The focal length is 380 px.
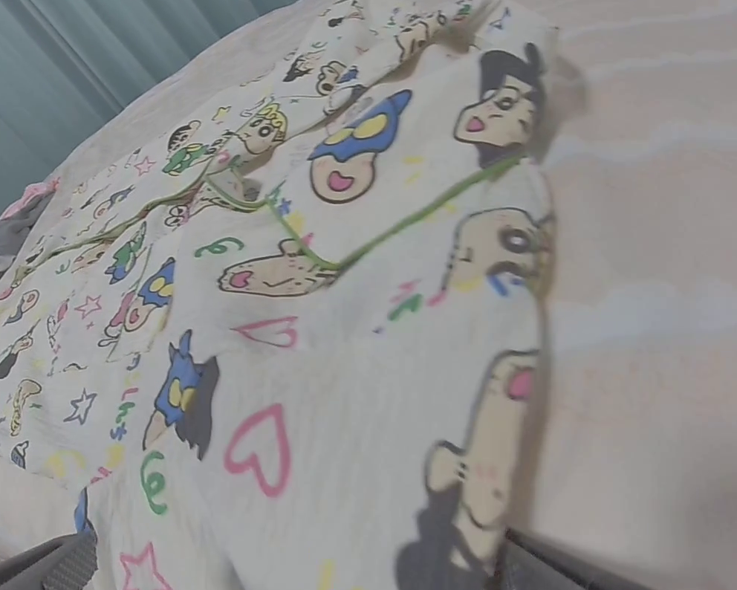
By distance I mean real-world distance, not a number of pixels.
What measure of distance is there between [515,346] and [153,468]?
12.3 centimetres

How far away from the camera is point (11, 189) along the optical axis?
5.232ft

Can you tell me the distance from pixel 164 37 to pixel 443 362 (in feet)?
6.071

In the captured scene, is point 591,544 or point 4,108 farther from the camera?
point 4,108

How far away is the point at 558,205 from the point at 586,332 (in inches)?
1.98

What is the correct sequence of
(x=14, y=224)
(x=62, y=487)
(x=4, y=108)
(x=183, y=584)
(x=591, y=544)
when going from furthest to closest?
1. (x=4, y=108)
2. (x=14, y=224)
3. (x=62, y=487)
4. (x=183, y=584)
5. (x=591, y=544)

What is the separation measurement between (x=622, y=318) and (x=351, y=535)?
0.295 ft

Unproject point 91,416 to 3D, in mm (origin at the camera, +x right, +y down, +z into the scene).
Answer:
(-130, 56, 145)

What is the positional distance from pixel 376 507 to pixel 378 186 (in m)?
0.114

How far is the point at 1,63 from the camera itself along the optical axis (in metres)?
1.138

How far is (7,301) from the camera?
29.9 cm

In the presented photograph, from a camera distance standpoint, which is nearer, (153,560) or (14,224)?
(153,560)

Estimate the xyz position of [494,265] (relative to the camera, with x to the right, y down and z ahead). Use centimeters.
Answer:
(3.3, -0.8, 10.3)

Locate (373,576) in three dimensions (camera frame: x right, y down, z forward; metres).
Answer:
(0.004, 0.057, 0.068)

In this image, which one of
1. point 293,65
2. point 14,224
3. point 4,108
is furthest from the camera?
point 4,108

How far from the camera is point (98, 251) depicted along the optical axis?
0.287 m

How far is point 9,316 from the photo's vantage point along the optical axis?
0.274 m

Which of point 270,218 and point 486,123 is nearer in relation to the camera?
point 486,123

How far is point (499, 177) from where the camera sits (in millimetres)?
135

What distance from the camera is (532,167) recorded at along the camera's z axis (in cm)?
13.8

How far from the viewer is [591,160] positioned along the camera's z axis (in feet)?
0.479

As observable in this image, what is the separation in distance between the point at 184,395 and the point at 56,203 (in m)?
0.783

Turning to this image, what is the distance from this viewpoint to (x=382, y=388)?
93mm
